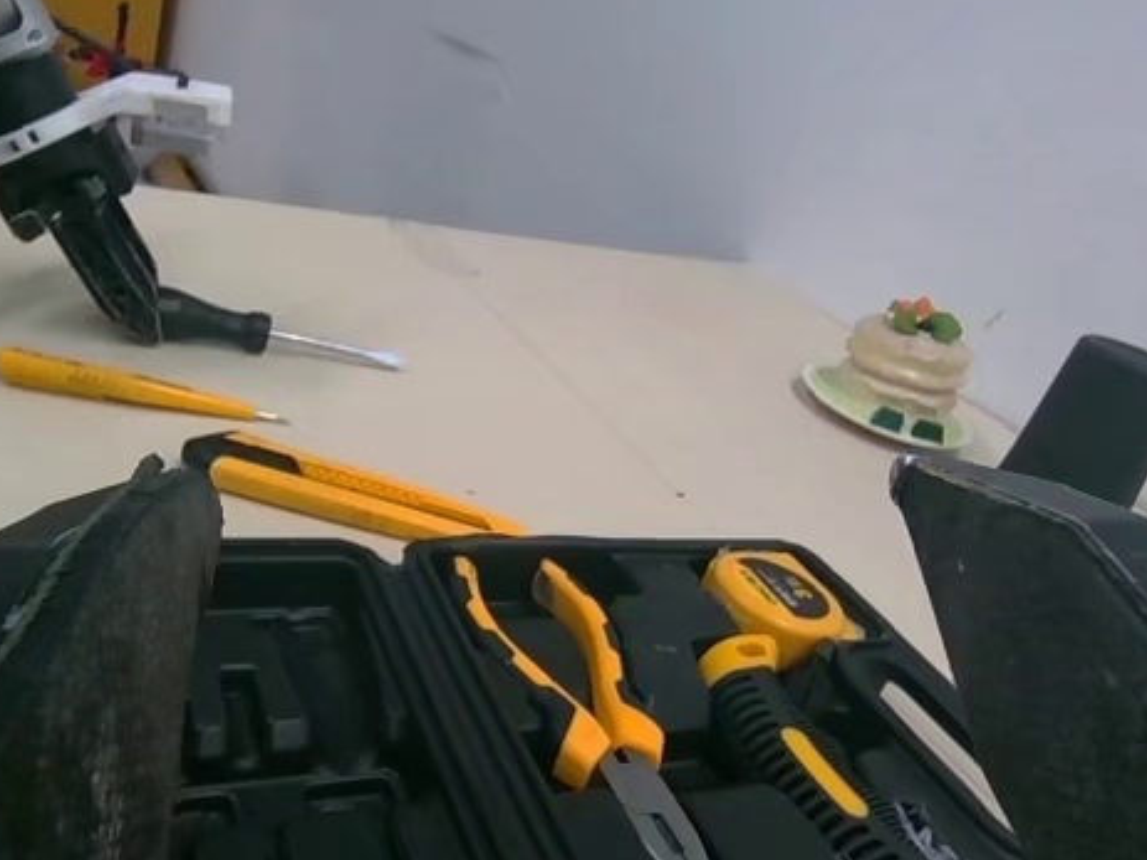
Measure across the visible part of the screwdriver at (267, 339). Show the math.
Real size ~ 11.7 cm
Opposite edges: (159, 311), (377, 368)
Size in pixels = sqrt((377 - 159)**2 + (368 - 311)**2) = 225 px
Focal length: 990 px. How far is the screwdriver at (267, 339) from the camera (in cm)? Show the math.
Depth = focal length * real size / size in pixels = 990 * 11.7 / 225 = 51.5 cm
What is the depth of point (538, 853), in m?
0.238
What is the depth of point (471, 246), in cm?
78.8
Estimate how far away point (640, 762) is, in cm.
28.0
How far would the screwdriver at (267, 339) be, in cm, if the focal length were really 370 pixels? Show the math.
Depth = focal length * real size / size in pixels = 370 * 11.7 / 225 = 19.2 cm
